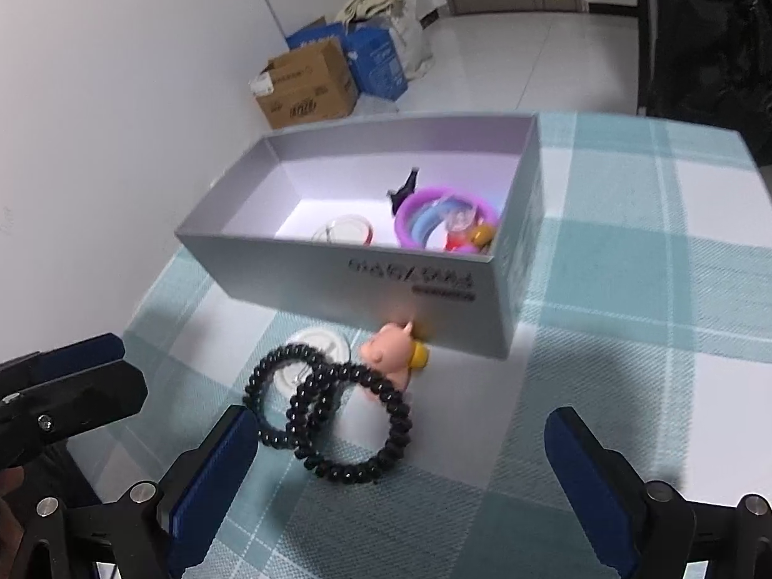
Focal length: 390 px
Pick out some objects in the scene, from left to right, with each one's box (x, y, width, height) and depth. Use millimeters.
- gray cardboard box: [177, 113, 366, 245], 246 mm
- black spiral hair tie: [244, 344, 90, 105], 160 mm
- brown cardboard box: [251, 38, 107, 91], 950 mm
- white round disc: [273, 327, 77, 71], 190 mm
- blue box: [286, 23, 122, 78], 1140 mm
- black spiral hair tie: [287, 361, 126, 123], 156 mm
- white round disc: [311, 214, 62, 31], 239 mm
- white plastic bag: [352, 94, 47, 23], 1105 mm
- pink pig figurine: [359, 323, 70, 68], 156 mm
- purple ring: [394, 186, 105, 63], 198 mm

